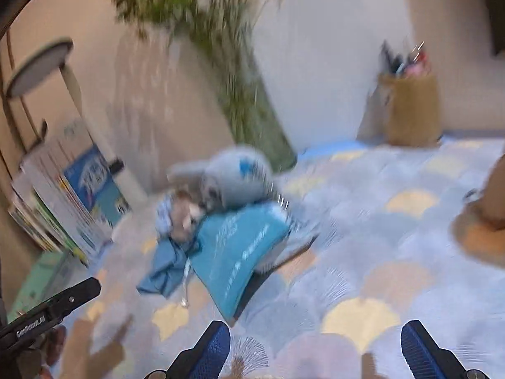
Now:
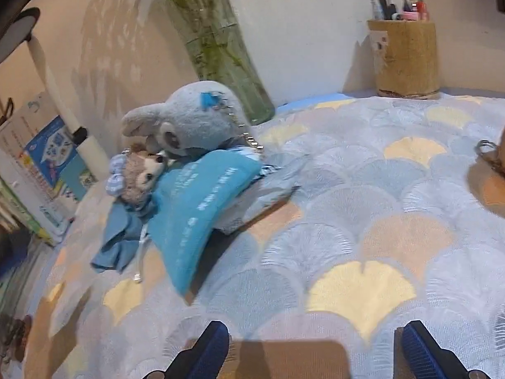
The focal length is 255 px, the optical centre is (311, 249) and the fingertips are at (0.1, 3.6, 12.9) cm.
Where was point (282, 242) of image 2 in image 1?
[303, 282]
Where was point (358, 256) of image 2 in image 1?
[360, 294]
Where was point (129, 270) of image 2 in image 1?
[175, 296]
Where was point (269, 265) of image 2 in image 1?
[294, 299]
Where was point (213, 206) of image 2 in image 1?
[255, 255]
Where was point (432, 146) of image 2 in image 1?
[426, 198]
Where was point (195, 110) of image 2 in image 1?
[236, 173]
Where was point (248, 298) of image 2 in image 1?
[277, 323]
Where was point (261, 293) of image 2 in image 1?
[287, 319]
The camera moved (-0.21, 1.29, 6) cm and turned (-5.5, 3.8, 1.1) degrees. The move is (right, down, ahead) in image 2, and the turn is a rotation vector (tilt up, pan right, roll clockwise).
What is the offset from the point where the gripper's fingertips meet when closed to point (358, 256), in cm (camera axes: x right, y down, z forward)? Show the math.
In image 1: (360, 294)
Lens distortion: too large to triangulate
Depth by eye ≈ 16.9 cm
Right of the camera = (x − centre x) × depth ÷ focal length = (358 − 311) × 16.9 ÷ 255 = 3.1 cm
Down from the camera = (y − centre y) × depth ÷ focal length = (256 − 249) × 16.9 ÷ 255 = 0.5 cm
From the fingertips = (right, down, depth) − fingertips = (3.1, 0.5, 16.9) − (0.1, 3.6, 12.9) = (3.0, -3.1, 4.0) cm
Would closing now pinch that exact spot? no
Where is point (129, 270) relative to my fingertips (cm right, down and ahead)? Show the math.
In image 1: (175, 296)
Lens distortion: too large to triangulate
Depth by eye ≈ 18.6 cm
Right of the camera ≈ -16.3 cm
Down from the camera ≈ 1.9 cm
From the fingertips = (right, down, depth) − fingertips = (-16.3, 1.9, 18.6) − (0.1, 3.6, 12.9) = (-16.4, -1.7, 5.7) cm
Would closing now pinch that exact spot? no
